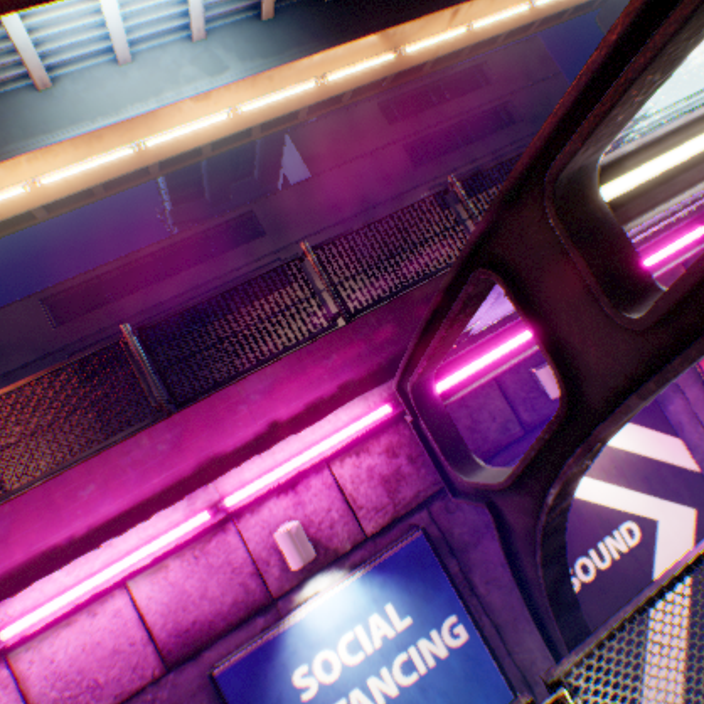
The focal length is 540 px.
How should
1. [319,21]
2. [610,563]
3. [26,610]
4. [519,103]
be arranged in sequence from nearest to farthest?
[26,610]
[610,563]
[319,21]
[519,103]

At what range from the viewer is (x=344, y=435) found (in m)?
6.16

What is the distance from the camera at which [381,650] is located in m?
6.01

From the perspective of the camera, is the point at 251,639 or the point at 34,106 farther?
the point at 34,106

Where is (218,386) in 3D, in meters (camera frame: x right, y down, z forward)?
(-1.70, 0.42, 6.89)

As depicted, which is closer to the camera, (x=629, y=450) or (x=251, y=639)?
(x=251, y=639)

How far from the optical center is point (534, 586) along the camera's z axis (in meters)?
5.23

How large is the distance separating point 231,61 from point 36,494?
10519 millimetres

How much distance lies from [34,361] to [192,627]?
2339 centimetres

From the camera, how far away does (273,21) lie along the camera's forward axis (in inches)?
499

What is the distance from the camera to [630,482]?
6.97m

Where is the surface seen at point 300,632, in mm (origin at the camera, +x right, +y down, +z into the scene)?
(-540, 2961, 5876)

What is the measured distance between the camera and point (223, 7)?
12.0m

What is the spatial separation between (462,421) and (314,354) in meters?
2.03

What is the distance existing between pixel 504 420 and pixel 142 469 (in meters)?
4.35

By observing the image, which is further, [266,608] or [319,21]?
[319,21]

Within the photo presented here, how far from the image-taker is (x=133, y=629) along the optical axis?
5.66 metres

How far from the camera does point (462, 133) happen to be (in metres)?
33.0

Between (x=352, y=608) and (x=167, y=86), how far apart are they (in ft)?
37.0

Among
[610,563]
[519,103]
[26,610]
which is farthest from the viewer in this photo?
[519,103]

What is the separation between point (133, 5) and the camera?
10.8m

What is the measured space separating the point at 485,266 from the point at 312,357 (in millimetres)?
3640

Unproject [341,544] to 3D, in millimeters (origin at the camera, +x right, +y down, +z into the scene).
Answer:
(-119, 2169, 6216)
